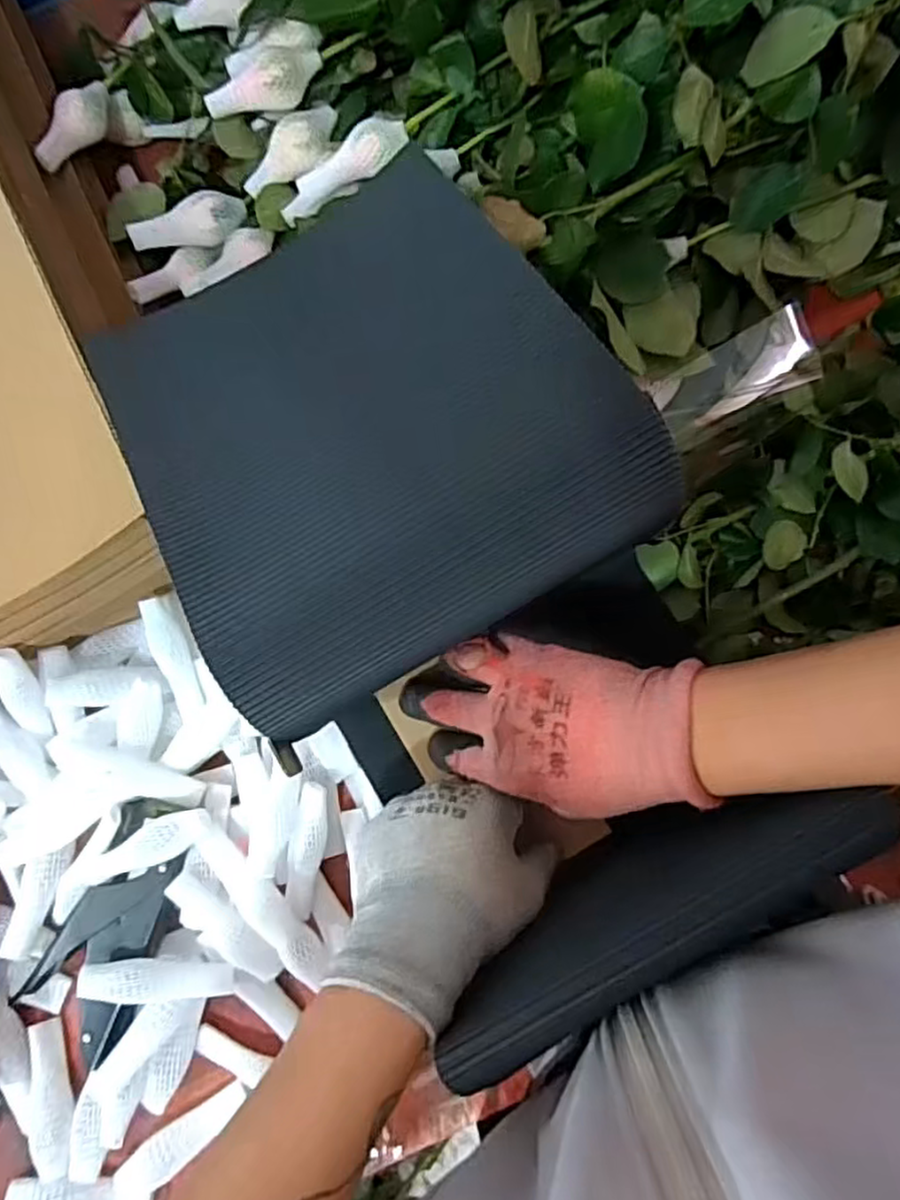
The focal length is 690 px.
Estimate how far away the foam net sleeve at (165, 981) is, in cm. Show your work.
Edges: (76, 985), (234, 978)
Physical span: about 9.7 cm
Span in pixels = sqrt((234 - 76)^2 + (985 - 978)^2) = 158 px
Distance = focal length * physical span / span in pixels = 690 * 9.7 / 158 = 42.4 cm
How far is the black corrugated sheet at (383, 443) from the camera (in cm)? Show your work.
Edges: (189, 629), (628, 372)
Physical span: about 23.3 cm
Span in pixels = sqrt((628 - 189)^2 + (629 - 372)^2) = 509 px
Distance = focal length * physical span / span in pixels = 690 * 23.3 / 509 = 31.6 cm
